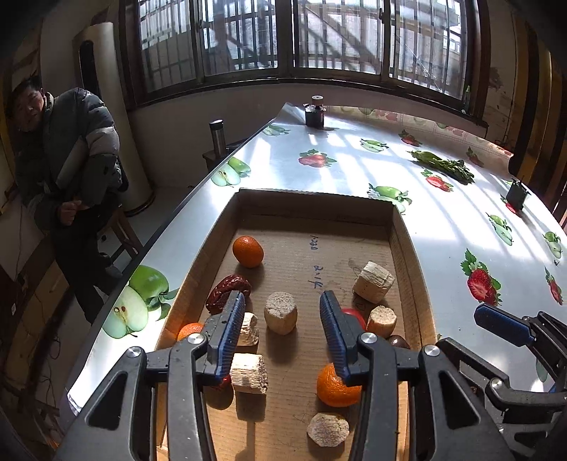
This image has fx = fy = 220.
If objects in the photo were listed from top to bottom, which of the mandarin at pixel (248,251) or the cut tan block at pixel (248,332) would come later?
the cut tan block

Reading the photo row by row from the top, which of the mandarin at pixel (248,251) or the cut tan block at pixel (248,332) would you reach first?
the mandarin

